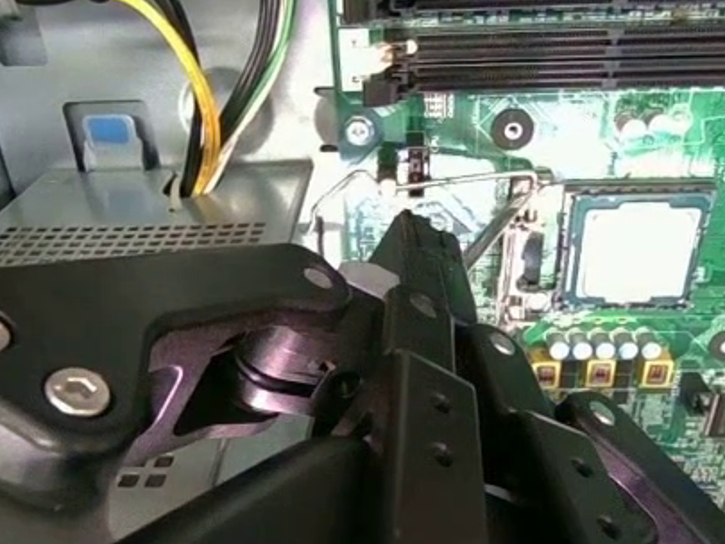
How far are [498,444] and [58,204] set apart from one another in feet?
0.50

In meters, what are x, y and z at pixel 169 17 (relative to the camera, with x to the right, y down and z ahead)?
(-0.041, -0.054, 0.152)

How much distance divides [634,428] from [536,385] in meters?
0.02

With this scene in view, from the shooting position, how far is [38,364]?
0.07 meters

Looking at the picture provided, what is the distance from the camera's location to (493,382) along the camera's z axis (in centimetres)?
11.4

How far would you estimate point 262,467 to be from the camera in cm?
8.0

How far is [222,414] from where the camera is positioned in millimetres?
107

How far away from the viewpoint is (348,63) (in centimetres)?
17.8

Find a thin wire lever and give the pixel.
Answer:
(482,176)

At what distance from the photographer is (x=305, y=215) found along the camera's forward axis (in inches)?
8.99

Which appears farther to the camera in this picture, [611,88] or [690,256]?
[690,256]

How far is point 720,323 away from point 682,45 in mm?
94

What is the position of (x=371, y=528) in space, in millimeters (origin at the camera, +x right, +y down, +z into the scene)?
(1, 26, 71)

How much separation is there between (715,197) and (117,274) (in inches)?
6.97

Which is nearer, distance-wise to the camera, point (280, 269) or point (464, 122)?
point (280, 269)

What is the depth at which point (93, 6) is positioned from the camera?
0.662 ft

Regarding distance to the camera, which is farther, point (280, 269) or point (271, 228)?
point (271, 228)

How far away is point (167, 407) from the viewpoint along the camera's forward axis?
9.8 centimetres
